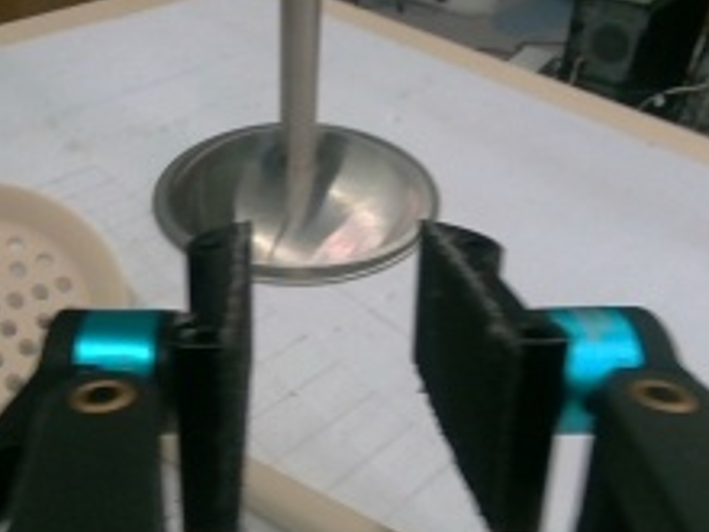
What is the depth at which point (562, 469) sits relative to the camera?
0.246m

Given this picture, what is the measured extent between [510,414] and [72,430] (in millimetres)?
43

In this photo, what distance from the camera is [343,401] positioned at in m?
0.262

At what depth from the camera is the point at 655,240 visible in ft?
1.163

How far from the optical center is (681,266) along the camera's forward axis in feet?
1.118

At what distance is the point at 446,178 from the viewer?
1.270ft

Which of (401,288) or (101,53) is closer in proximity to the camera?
(401,288)

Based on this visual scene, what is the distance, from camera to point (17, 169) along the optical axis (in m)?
0.370

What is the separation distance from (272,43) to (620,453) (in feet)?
1.658

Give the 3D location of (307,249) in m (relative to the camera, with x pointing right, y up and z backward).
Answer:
(-0.022, 0.007, -0.325)

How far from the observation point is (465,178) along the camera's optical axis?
38.8 cm

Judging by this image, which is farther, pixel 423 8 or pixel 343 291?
pixel 423 8

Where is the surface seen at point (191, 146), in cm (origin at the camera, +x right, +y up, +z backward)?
(-9.5, 6.9, -39.8)

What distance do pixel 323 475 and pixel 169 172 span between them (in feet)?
0.667

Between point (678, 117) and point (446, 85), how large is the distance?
1357mm

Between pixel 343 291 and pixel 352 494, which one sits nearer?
pixel 352 494

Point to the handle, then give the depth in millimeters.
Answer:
(339, 527), 215 millimeters

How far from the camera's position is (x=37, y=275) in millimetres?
264
